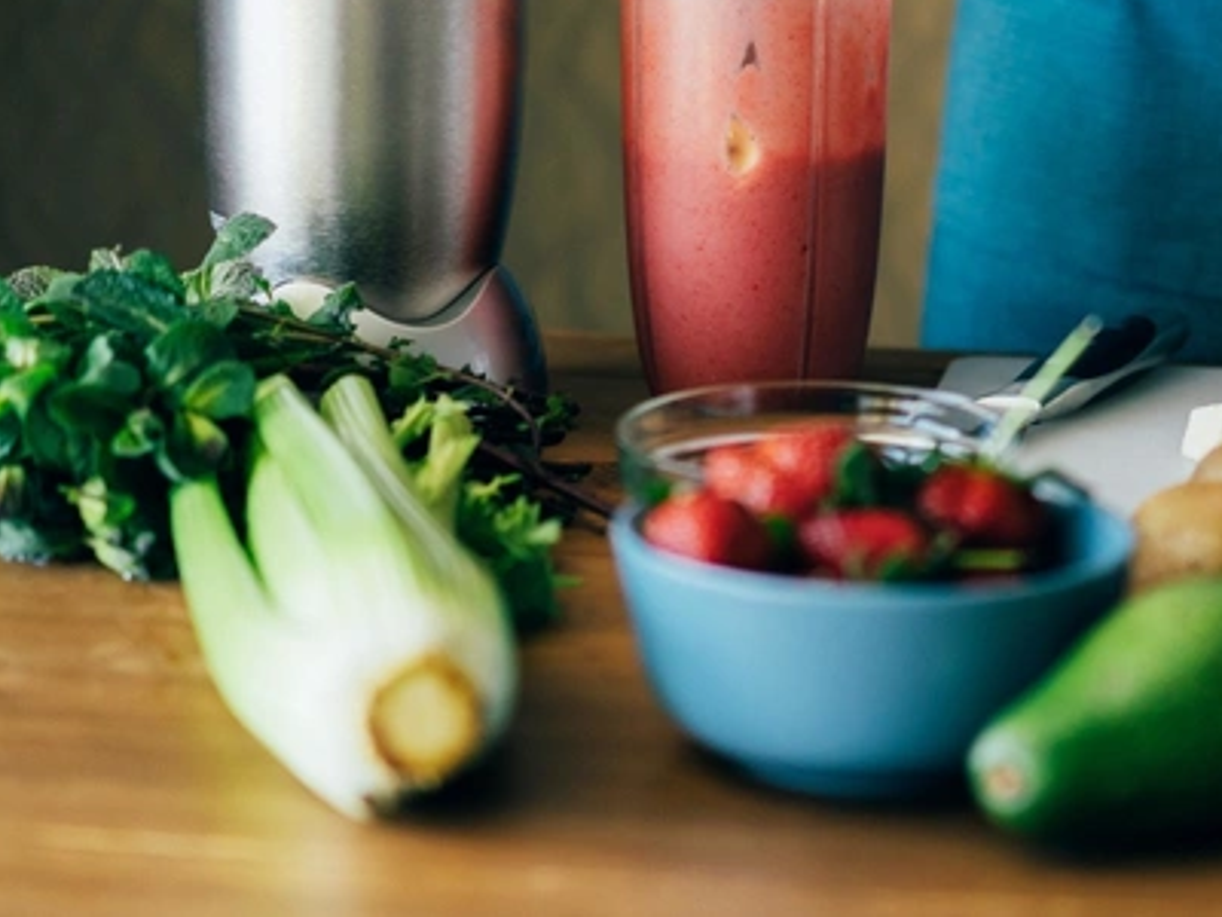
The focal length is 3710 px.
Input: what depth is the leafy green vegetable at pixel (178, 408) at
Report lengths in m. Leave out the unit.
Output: 1.18
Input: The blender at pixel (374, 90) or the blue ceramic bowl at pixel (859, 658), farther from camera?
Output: blender
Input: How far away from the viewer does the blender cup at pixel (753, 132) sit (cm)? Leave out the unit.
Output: 141
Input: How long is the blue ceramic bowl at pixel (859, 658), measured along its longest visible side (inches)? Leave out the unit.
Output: 5
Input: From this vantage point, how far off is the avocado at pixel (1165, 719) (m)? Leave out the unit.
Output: 0.97
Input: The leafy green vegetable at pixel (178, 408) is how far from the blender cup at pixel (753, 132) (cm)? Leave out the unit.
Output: 31
